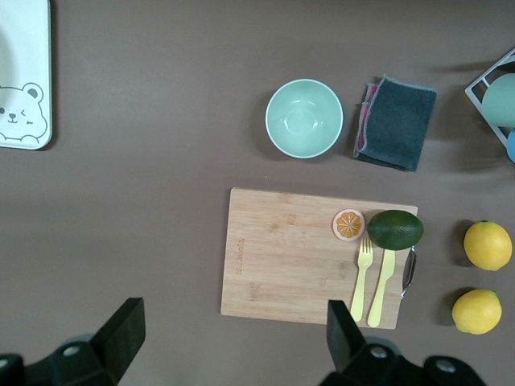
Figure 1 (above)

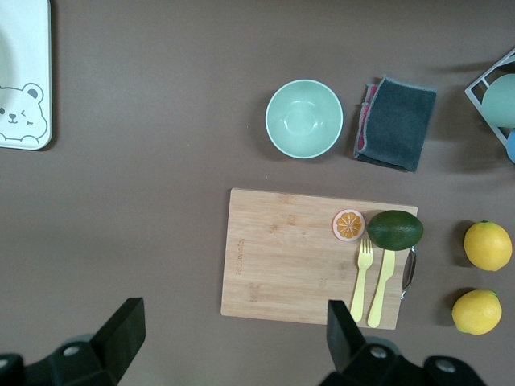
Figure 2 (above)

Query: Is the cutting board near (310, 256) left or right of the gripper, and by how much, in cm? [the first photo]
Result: 10.5 centimetres to the right
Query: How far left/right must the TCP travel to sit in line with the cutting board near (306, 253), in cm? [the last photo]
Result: 9.9 centimetres to the right
